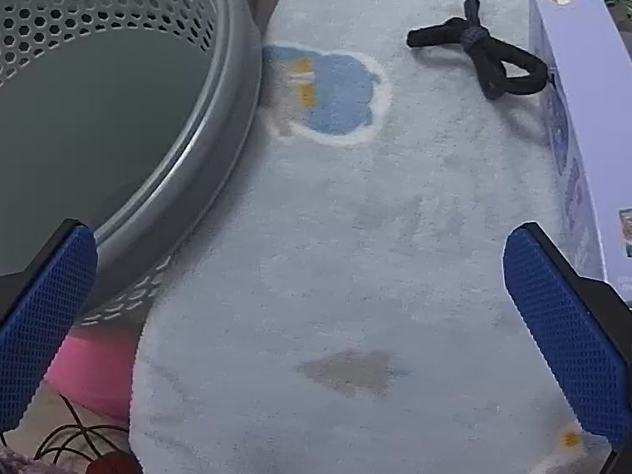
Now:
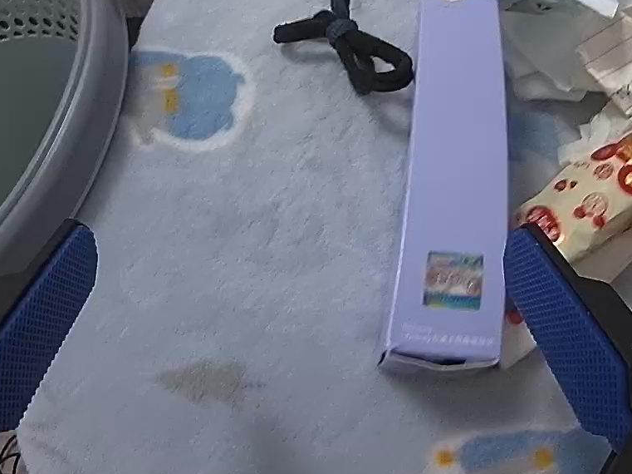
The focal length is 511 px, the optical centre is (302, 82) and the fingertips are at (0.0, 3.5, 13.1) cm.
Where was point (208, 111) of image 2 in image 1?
[347, 107]
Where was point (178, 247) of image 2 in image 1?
[322, 238]
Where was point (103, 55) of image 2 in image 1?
[243, 46]
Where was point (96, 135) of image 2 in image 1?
[237, 125]
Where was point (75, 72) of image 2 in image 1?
[217, 61]
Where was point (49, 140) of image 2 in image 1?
[193, 126]
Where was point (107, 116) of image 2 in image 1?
[247, 107]
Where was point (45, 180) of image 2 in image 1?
[190, 166]
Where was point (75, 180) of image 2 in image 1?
[217, 167]
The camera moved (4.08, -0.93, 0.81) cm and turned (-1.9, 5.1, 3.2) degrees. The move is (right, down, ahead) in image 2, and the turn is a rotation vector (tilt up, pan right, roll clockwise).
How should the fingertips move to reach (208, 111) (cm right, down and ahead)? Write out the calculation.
Same point in image 1: (347, 107)
Lens distortion: small
Corrected for the turn = (347, 107) rotated by (1.9, -5.1, -3.2) degrees = (302, 89)
Parallax in x = 302 - 208 = 94 px
Pixels from centre = 302 - 302 = 0 px
Depth = (focal length × move right - pixels from centre × move ahead) / parallax = (511 × 4.08 - 0 × 0.81) / 94 = (2084.88 - 0) / 94 = 2084.88 / 94 = 22.2 cm
Right of the camera = (x - centre x) × depth / focal length = (208 - 302) × 22.2 / 511 = -4.1 cm
Down from the camera = (y - centre y) × depth / focal length = (111 - 82) × 22.2 / 511 = 1.3 cm
Offset = (right, down, depth) - fingertips = (-4.1, 1.3, 22.2) - (0.0, 3.5, 13.1) = (-4.1, -2.2, 9.1) cm
If I closed now, would that point be between the fingertips? no
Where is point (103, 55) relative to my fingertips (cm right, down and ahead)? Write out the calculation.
Same point in image 1: (243, 46)
Lens distortion: too large to triangulate
Depth by eye ≈ 21.5 cm
Right of the camera ≈ -8.8 cm
Down from the camera ≈ -1.2 cm
Offset = (right, down, depth) - fingertips = (-8.8, -1.2, 21.5) - (0.0, 3.5, 13.1) = (-8.8, -4.7, 8.4) cm
If I closed now, would that point be between the fingertips? no
